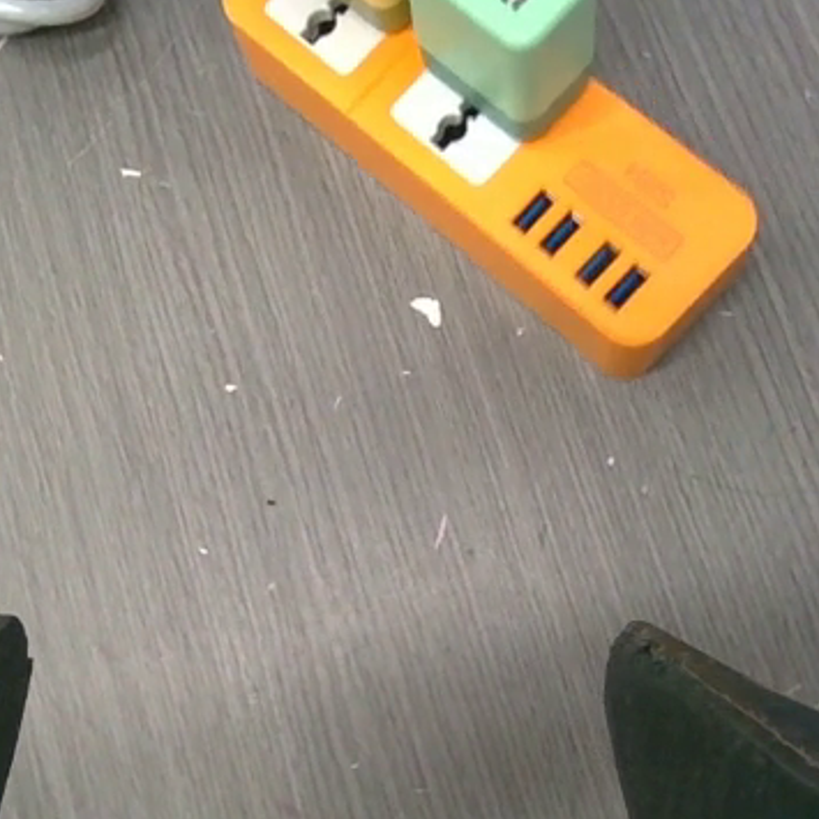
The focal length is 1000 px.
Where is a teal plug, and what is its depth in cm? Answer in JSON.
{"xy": [506, 8], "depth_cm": 21.2}
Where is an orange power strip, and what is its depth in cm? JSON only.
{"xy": [594, 215], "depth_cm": 24.6}
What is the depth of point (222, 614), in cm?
29.5
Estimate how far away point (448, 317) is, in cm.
29.0
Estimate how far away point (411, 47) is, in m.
0.262
